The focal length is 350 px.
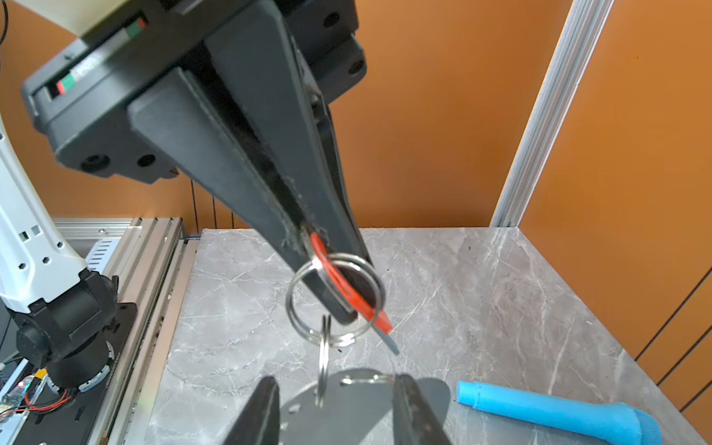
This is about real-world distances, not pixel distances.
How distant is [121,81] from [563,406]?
562 millimetres

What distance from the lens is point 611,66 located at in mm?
601

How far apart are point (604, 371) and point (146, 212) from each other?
833 mm

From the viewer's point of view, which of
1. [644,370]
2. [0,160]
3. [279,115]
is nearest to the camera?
[279,115]

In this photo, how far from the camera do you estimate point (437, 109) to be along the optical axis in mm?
674

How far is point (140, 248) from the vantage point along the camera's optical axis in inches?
24.63

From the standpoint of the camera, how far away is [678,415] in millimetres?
535

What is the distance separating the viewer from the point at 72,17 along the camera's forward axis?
3.28 inches

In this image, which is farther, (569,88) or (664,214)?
(569,88)

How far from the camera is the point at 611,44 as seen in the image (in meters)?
0.596

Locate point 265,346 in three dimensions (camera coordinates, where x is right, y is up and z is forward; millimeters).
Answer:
(-132, -165, 513)

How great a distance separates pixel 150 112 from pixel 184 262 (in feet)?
2.018

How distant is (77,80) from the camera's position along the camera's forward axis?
8.8 centimetres

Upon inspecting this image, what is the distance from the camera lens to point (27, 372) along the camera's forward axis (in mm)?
432

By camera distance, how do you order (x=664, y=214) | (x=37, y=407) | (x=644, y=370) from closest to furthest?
(x=37, y=407) < (x=664, y=214) < (x=644, y=370)

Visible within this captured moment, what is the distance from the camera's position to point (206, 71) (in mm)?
90

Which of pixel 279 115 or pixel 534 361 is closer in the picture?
pixel 279 115

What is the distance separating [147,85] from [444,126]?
0.668 metres

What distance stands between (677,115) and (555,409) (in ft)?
1.363

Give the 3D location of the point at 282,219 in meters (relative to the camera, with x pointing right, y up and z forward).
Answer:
(-0.020, 0.001, 0.092)

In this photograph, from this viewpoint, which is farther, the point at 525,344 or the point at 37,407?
the point at 525,344

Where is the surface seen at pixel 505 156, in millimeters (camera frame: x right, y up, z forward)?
(316, 135, 762)

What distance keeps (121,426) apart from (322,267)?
481 mm
